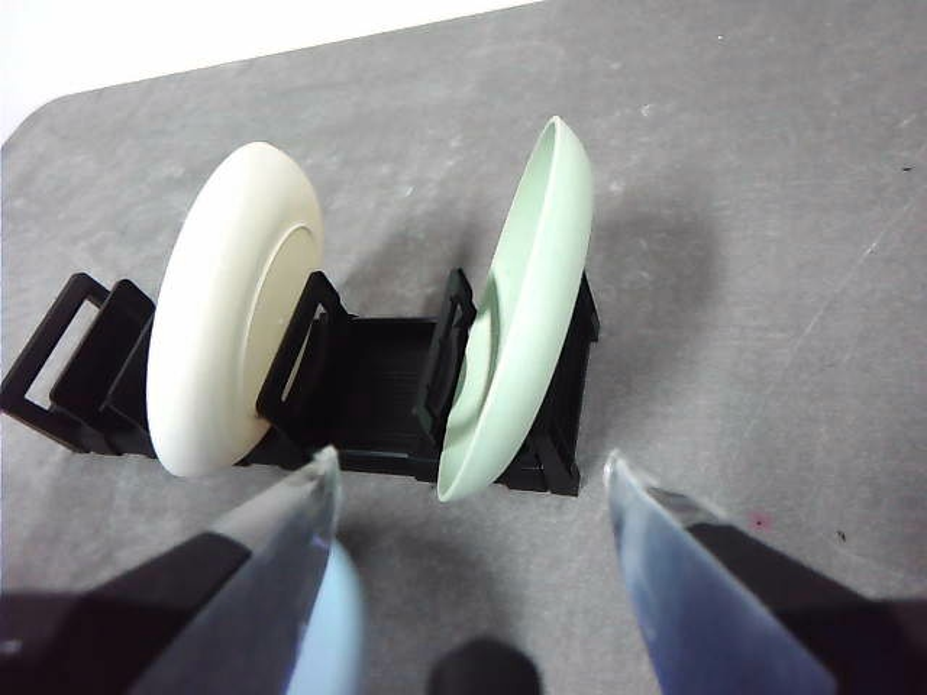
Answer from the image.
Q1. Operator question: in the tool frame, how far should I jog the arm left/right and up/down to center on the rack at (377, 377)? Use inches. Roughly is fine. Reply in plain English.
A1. Aligning the claw with the rack at (377, 377) in the gripper's own frame takes 3 in to the left and 4 in down.

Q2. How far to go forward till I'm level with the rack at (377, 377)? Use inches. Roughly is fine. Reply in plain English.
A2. The axial distance from the jaws to the rack at (377, 377) is 12 in.

